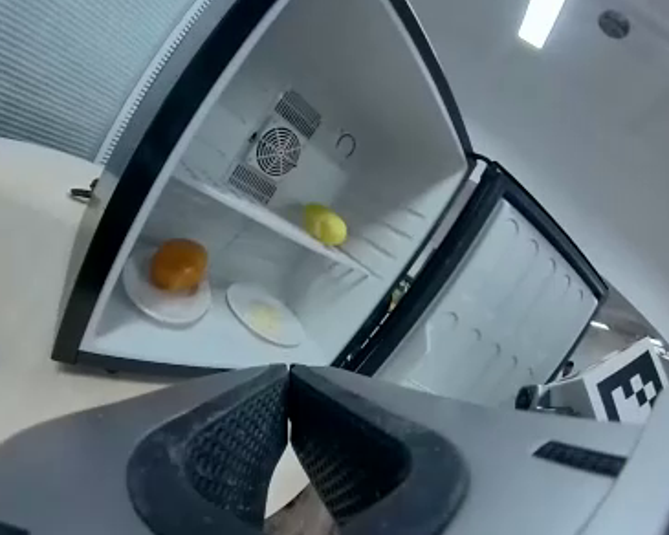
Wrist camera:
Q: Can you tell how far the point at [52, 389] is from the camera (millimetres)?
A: The camera is 161 mm from the point at [52, 389].
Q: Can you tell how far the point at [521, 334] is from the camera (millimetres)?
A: The camera is 457 mm from the point at [521, 334].
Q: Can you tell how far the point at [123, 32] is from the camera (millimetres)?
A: The camera is 604 mm from the point at [123, 32].
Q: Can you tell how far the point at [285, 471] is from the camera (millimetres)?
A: The camera is 285 mm from the point at [285, 471].
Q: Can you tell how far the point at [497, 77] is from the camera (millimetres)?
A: The camera is 1994 mm from the point at [497, 77].
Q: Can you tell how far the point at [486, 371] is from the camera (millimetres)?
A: The camera is 464 mm from the point at [486, 371].
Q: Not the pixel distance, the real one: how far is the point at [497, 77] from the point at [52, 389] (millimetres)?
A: The distance is about 3067 mm.
